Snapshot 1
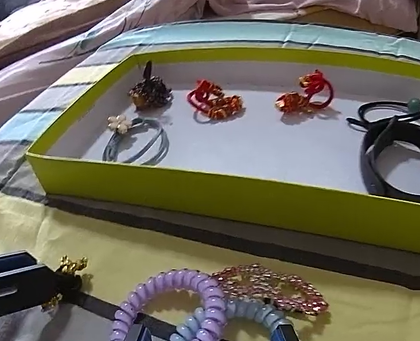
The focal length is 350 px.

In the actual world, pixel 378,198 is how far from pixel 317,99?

13.7 centimetres

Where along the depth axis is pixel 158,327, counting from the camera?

13.9 centimetres

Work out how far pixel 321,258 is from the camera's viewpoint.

15.3 centimetres

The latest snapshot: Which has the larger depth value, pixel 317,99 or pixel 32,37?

Pixel 32,37

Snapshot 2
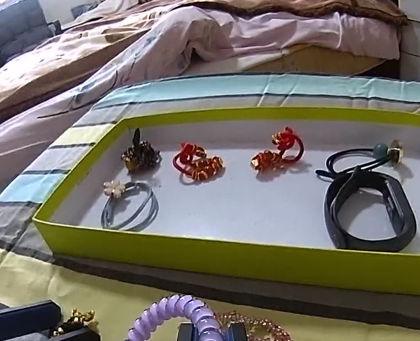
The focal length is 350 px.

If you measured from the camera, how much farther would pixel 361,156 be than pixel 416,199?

5.0 centimetres

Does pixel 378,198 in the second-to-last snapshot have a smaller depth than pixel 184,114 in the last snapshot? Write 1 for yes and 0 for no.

1

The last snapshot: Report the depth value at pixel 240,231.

22.2 centimetres

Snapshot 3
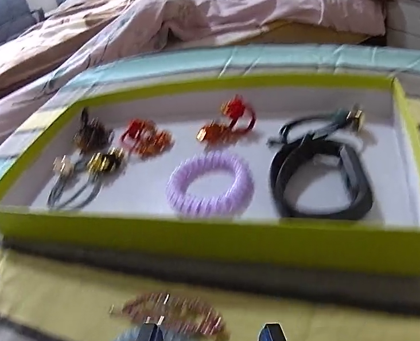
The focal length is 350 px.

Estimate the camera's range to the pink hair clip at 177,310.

15.4 centimetres

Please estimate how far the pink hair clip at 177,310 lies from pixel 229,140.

13.5 centimetres

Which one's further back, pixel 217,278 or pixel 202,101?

Pixel 202,101

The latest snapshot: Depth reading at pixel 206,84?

28.4 centimetres

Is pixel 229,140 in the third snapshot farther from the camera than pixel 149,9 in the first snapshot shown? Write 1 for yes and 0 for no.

0

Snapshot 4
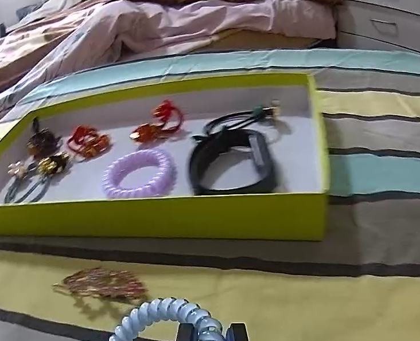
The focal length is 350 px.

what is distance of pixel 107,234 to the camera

20.6 centimetres

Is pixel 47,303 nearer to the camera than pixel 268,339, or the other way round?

Pixel 268,339

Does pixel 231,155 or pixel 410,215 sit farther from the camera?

Pixel 231,155

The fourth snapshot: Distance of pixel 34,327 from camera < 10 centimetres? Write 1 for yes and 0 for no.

0

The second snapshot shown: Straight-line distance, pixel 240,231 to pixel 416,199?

12.6 centimetres

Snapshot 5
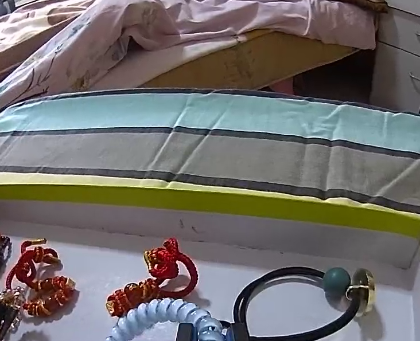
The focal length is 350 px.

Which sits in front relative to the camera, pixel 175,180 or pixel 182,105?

Pixel 175,180

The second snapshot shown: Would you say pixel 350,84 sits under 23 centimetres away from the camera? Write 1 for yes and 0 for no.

0

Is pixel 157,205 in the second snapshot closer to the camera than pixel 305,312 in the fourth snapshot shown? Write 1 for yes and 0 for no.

0

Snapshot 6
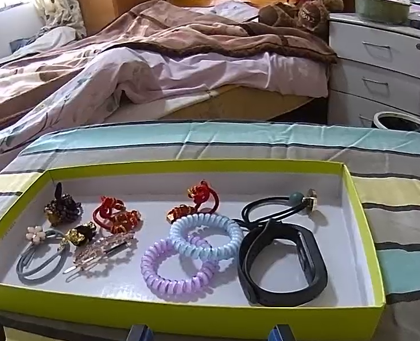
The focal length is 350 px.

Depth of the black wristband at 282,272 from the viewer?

22.2 centimetres

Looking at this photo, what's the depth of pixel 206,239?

25.7 centimetres

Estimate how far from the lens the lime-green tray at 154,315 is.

17.7 centimetres

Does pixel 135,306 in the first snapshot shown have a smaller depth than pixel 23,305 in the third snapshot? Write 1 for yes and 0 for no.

1

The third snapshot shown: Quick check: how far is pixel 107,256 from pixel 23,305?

6.1 centimetres

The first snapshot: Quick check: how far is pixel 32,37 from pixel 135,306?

83.1 centimetres

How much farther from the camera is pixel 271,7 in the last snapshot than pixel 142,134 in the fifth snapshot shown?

109.5 centimetres

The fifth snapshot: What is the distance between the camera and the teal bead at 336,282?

14.0 centimetres

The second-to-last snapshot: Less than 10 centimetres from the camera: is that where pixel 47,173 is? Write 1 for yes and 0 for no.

0

